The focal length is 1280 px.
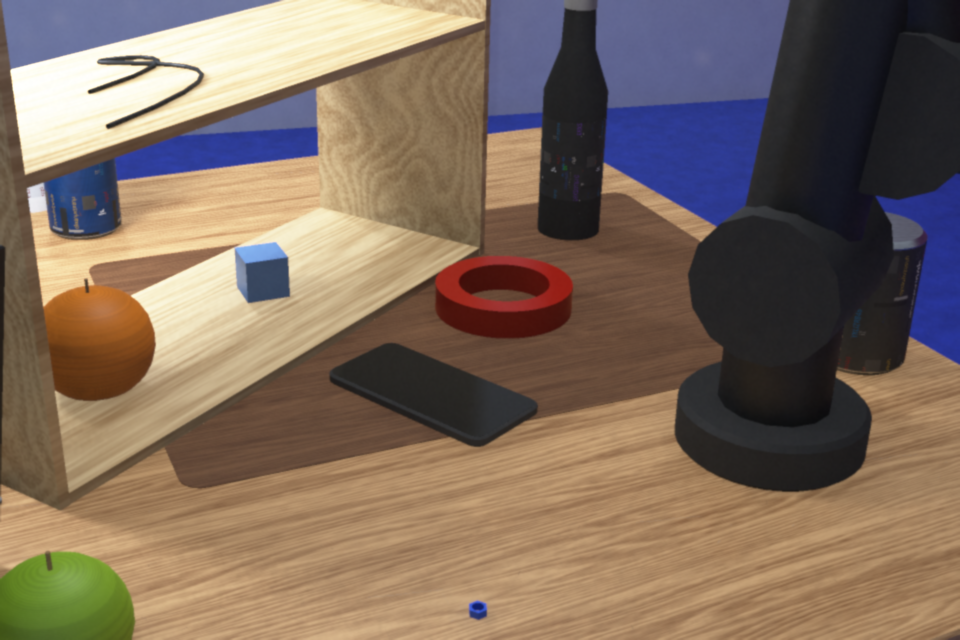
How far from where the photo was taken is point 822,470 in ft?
2.699

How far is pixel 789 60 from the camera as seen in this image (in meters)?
0.749

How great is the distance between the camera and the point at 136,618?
70.1 centimetres

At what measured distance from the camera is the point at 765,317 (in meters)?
0.792

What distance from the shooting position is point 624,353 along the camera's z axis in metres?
1.003

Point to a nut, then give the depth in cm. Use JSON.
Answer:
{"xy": [475, 607], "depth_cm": 71.3}

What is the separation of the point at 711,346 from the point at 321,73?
1.221 feet

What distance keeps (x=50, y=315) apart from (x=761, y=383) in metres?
0.476

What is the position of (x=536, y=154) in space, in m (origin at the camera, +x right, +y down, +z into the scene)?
(0.064, -0.188, 1.451)

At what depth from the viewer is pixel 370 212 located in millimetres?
1226

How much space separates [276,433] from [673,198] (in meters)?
3.003

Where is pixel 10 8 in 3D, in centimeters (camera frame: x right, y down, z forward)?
(-143.0, -94.9, 389.2)

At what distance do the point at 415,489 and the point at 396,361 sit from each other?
0.533ft

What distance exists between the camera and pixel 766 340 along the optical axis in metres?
0.797

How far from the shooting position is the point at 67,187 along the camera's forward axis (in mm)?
1163

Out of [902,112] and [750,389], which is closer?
[902,112]

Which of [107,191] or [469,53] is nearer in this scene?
[469,53]

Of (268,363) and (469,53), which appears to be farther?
(469,53)
